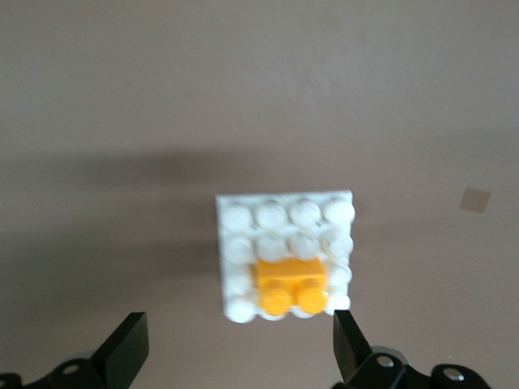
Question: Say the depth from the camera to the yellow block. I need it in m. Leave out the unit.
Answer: 0.271

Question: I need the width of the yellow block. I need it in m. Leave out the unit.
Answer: 0.058

